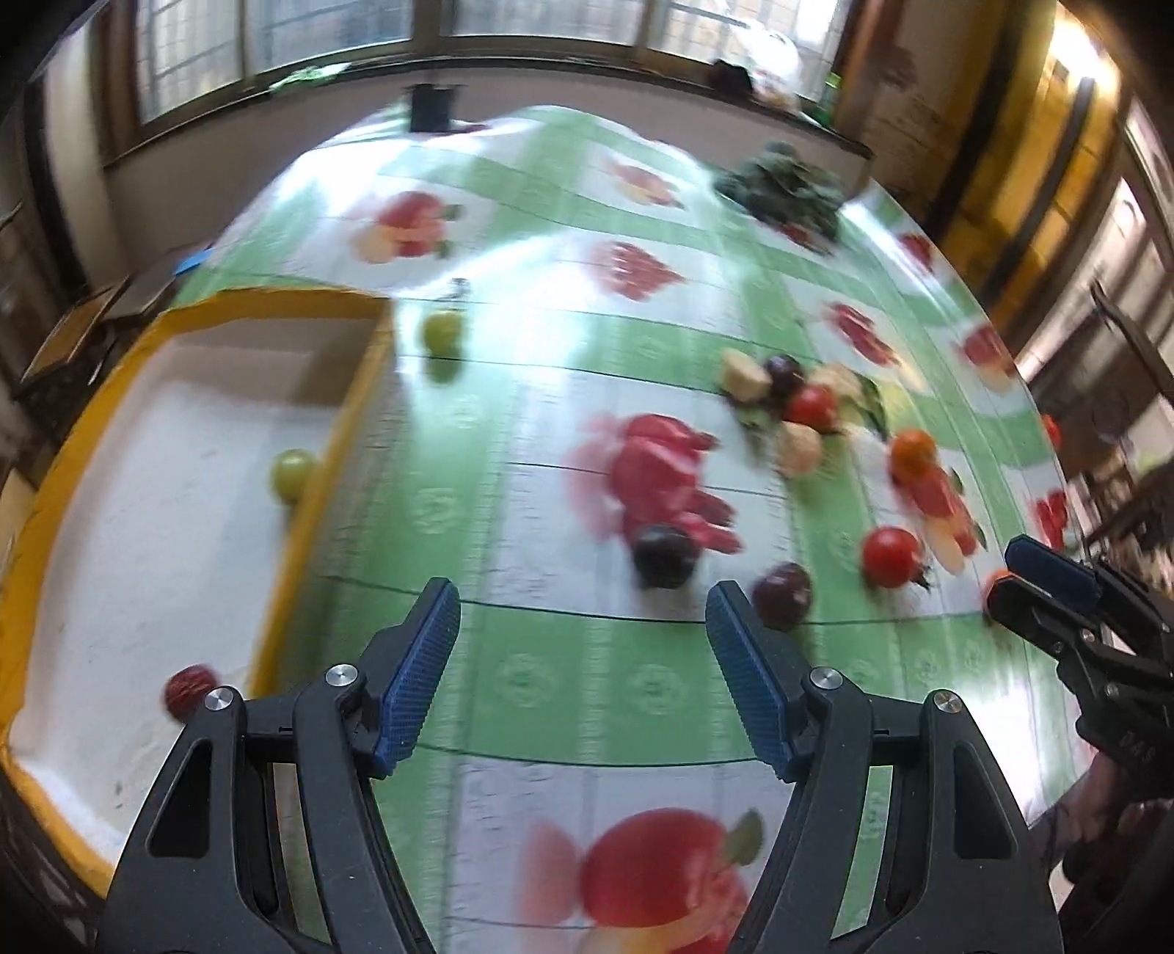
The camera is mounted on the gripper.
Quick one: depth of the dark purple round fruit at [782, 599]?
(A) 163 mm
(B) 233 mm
(A) 163 mm
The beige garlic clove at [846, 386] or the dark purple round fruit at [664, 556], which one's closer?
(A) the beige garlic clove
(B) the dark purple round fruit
(B) the dark purple round fruit
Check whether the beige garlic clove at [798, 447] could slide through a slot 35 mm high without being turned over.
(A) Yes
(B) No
(A) Yes
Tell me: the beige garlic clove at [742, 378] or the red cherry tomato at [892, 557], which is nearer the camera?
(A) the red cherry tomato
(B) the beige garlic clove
(A) the red cherry tomato
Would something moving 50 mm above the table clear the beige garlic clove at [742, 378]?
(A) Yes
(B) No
(A) Yes
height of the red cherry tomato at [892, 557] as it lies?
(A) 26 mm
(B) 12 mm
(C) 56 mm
(A) 26 mm
